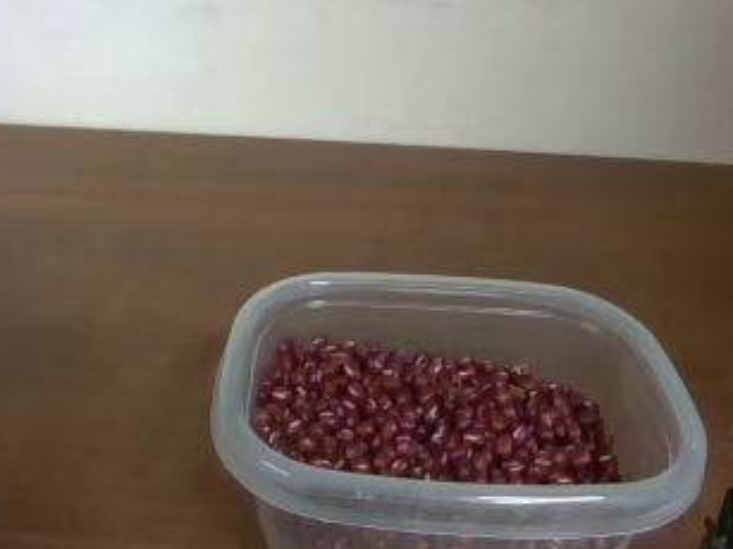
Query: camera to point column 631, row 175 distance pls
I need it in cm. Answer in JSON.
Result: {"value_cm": 60.9}
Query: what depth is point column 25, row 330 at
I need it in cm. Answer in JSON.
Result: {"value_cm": 38.9}
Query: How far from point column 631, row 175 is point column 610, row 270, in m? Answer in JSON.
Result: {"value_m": 0.155}
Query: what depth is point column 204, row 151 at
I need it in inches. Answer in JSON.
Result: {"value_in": 23.1}
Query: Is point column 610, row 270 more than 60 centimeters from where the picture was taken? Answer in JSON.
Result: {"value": false}
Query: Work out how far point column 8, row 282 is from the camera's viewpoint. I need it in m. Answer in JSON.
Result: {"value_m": 0.421}
